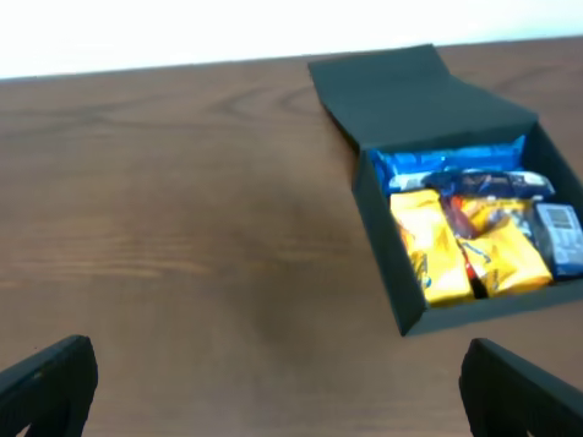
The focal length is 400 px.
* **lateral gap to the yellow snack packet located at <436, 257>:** 145mm to the right
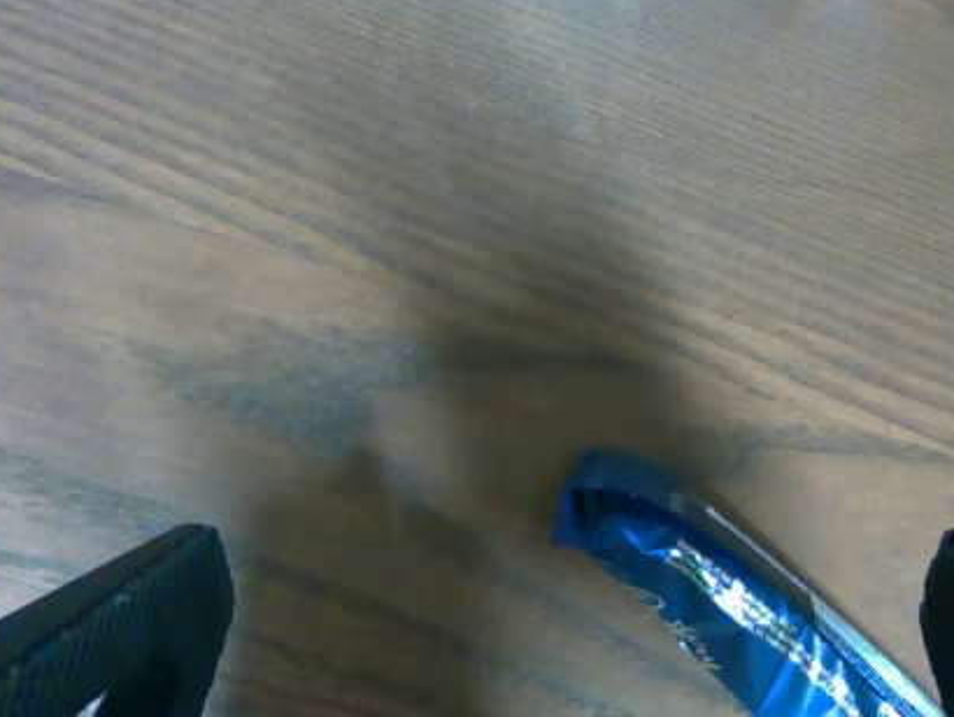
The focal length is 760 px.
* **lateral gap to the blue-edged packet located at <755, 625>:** 43mm to the right
